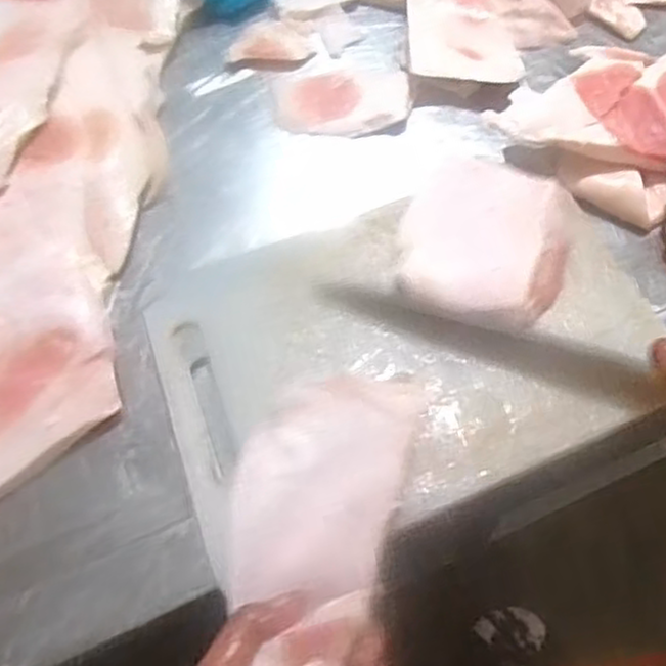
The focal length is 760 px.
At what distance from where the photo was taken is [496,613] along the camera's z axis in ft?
3.883

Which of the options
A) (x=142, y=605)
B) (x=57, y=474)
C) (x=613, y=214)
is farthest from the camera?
(x=613, y=214)

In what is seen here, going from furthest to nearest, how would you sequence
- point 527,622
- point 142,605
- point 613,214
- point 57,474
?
point 527,622 → point 613,214 → point 57,474 → point 142,605

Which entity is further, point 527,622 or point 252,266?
point 527,622

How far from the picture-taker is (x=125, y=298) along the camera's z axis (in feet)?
1.955

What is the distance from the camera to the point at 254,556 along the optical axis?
0.467 m

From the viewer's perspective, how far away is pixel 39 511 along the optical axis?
1.751 feet

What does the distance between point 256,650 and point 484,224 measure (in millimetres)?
323

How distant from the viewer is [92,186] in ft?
2.027

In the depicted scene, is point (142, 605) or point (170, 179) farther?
point (170, 179)

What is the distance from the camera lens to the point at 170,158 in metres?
0.640

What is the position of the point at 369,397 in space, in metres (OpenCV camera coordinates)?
(0.026, 0.043, 0.524)

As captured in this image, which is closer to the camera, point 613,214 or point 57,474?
point 57,474

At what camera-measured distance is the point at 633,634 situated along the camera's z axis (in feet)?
3.897

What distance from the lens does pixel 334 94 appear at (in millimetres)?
655

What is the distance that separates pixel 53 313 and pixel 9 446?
0.089m

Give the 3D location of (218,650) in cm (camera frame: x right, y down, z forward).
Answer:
(-5.6, 16.1, 42.5)

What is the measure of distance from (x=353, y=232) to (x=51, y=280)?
0.218 meters

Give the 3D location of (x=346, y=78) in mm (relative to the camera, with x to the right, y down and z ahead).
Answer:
(11, -227, 660)

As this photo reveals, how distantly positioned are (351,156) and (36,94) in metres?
0.254

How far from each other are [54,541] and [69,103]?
13.19 inches

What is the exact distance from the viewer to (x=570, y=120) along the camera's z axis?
1.895 feet

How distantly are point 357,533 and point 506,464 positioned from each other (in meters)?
0.108
